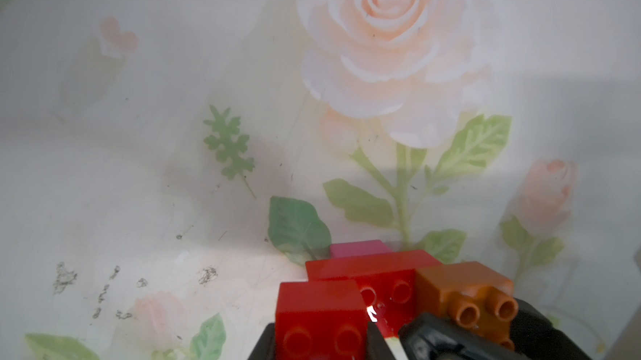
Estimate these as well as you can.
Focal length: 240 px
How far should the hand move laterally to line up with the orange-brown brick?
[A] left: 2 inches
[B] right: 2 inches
[B] right: 2 inches
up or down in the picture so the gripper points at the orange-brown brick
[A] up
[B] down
[A] up
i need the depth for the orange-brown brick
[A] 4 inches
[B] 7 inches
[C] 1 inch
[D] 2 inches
[A] 4 inches
